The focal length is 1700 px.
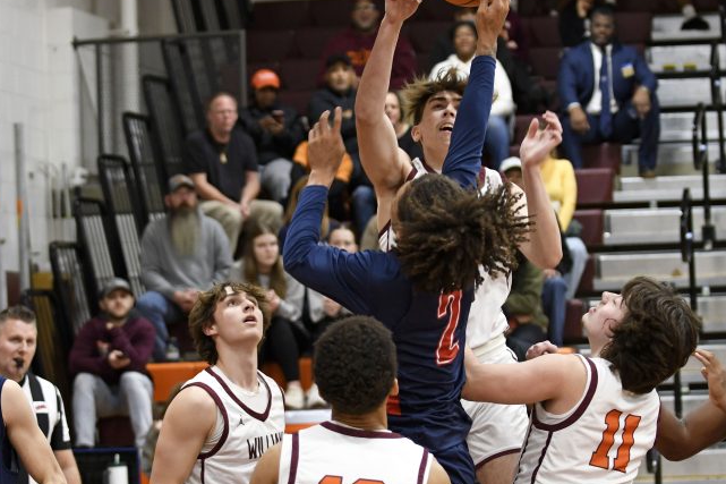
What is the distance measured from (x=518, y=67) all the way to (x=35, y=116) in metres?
3.91

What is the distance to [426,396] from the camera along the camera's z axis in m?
5.23

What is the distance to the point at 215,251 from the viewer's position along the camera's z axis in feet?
39.3

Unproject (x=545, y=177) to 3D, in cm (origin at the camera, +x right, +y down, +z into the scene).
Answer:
(129, -46, 1203)

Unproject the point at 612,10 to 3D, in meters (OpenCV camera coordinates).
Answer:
(2.09, -1.94, 14.28)

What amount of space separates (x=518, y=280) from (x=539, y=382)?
5.74 m

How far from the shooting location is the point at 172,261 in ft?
39.4

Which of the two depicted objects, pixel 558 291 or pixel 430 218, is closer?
pixel 430 218

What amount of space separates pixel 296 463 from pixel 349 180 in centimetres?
826

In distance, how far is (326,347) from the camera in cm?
444

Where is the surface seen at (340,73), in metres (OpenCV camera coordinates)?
(-0.17, -1.28, 12.93)

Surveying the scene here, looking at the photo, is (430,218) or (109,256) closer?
(430,218)

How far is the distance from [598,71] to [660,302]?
27.6 ft

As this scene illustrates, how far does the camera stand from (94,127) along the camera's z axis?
14.0 m

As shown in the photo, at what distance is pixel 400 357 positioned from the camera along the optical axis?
17.0ft

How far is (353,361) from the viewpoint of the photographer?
14.5 ft

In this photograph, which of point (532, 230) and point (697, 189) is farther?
point (697, 189)

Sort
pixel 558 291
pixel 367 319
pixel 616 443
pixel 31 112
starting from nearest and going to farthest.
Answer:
pixel 367 319 < pixel 616 443 < pixel 558 291 < pixel 31 112

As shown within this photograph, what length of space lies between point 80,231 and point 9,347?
5.70 meters

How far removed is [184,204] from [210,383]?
612 centimetres

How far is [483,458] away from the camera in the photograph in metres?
5.97

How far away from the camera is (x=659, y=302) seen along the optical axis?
5.30 m

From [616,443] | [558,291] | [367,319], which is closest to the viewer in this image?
[367,319]
